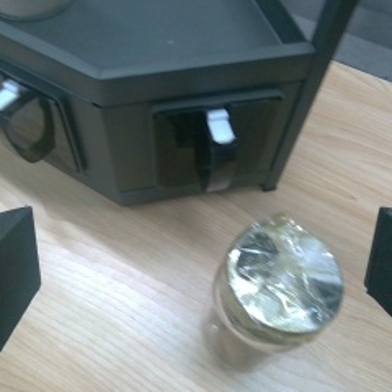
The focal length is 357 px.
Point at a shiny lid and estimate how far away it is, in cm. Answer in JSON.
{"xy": [278, 290], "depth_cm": 14.4}
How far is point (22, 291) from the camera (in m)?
0.084
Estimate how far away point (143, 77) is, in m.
0.173
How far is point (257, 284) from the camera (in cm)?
14.5
